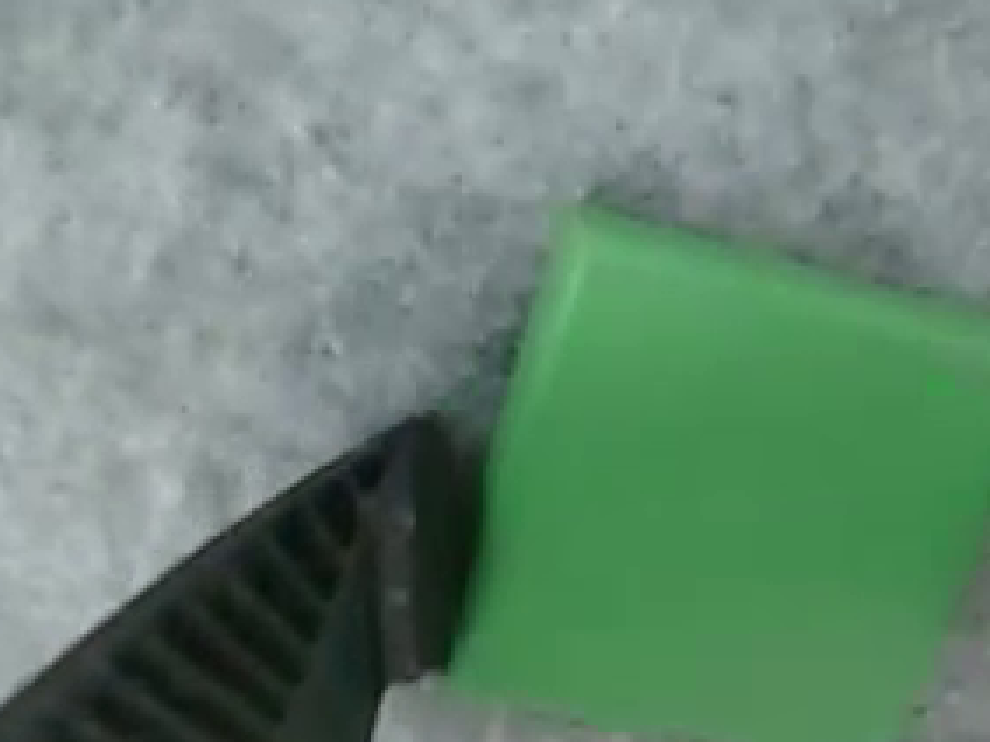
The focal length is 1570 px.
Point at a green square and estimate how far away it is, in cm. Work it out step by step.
Location: (750, 460)
Opposite edges: (498, 441), (972, 565)
Apparent span = sqrt((972 - 498)**2 + (565 - 441)**2) = 490 px
Physical span ~ 3.6 cm
Depth = focal length * physical span / apparent span = 1570 * 3.6 / 490 = 11.5 cm
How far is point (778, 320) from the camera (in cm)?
11.2
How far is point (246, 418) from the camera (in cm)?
11.5
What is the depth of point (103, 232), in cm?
11.1
